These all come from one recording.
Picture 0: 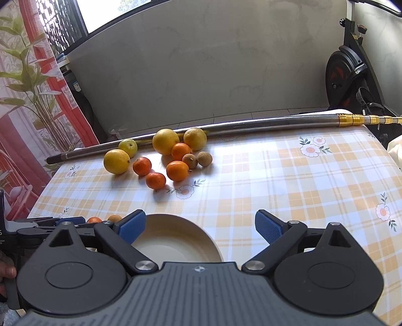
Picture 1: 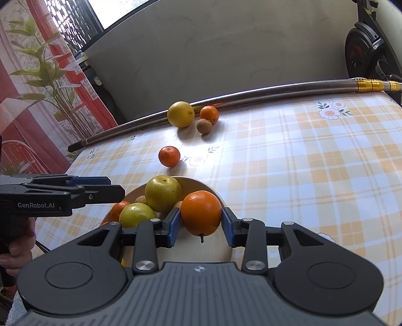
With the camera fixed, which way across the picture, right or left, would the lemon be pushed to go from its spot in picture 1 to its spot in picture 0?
left
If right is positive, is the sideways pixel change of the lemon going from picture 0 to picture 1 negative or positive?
positive
